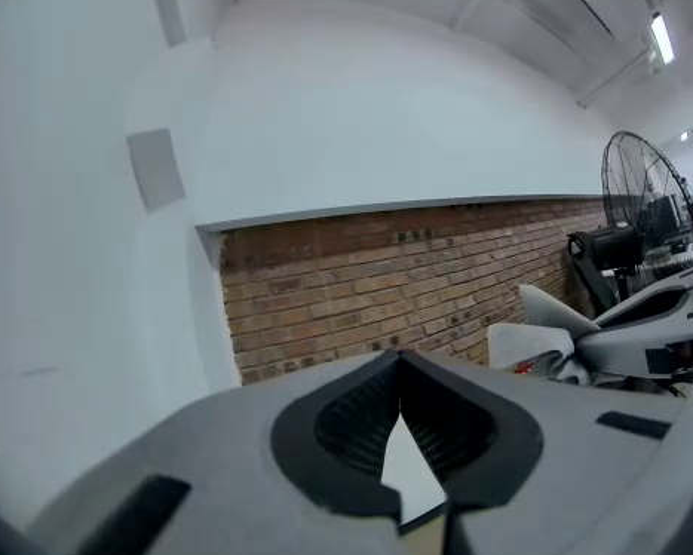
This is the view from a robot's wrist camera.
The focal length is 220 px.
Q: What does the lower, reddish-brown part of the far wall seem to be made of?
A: Bricks
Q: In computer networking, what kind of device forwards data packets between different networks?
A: A router
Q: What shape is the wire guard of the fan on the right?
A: Round
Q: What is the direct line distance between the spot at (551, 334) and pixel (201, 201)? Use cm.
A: 88.6
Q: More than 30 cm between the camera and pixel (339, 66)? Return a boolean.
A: True
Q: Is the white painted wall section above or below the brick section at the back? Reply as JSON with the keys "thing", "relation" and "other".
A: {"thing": "white painted wall section", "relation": "above", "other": "brick section"}
